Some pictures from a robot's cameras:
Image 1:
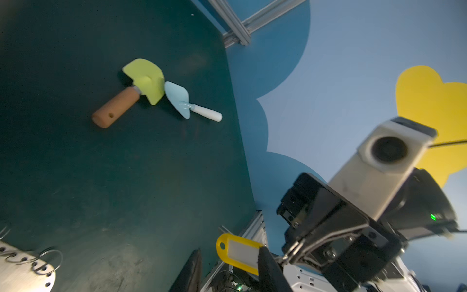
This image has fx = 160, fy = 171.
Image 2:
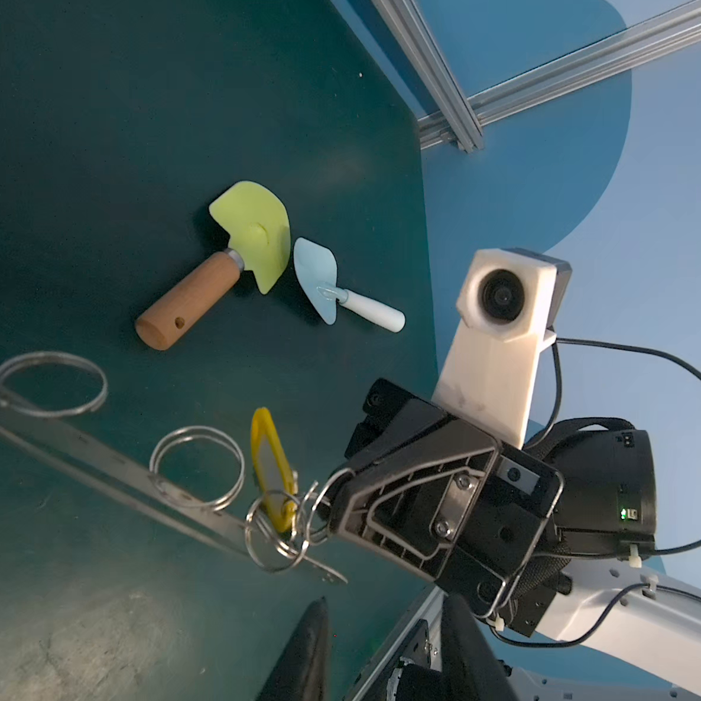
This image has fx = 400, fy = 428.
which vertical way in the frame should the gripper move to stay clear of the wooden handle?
down
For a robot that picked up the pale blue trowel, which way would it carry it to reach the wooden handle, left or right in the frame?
left
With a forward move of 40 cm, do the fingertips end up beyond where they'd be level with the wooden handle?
yes
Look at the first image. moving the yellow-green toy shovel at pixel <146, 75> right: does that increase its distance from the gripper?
no
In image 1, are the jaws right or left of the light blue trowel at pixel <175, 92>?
right
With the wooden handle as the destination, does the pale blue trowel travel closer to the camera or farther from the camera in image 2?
closer
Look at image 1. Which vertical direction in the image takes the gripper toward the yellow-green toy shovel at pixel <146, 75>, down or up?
up
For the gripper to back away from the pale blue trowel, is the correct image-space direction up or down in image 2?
down
